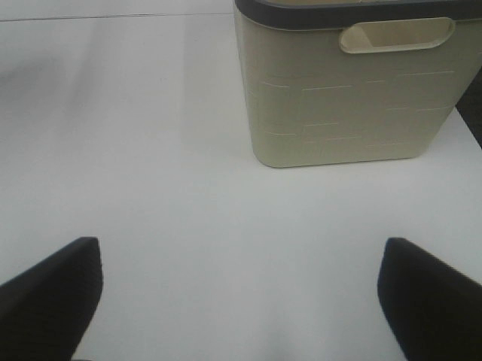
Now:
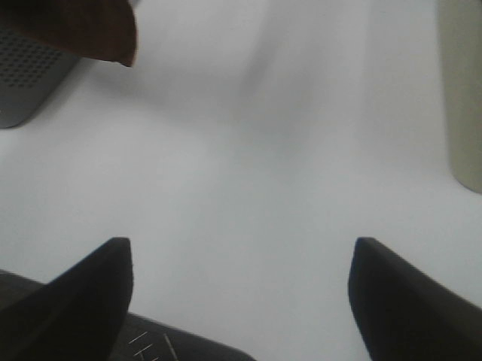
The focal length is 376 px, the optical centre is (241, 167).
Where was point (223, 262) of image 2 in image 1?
hidden
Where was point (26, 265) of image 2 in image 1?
out of view
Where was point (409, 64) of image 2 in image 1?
[216, 86]
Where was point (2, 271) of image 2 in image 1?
out of view
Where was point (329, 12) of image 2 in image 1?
[144, 48]
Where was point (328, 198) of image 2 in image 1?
[162, 202]
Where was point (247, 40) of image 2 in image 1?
[67, 76]
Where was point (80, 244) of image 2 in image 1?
out of view
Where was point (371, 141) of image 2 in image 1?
[194, 149]
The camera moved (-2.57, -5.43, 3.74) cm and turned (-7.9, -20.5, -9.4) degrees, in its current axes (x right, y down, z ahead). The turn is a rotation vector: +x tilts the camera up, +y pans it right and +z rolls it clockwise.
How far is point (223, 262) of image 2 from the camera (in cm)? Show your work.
Same point in image 1: hidden, so can't triangulate
Depth ≈ 37.2 cm
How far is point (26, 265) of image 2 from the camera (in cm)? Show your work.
Same point in image 1: out of view, so can't triangulate
Depth ≈ 41.2 cm
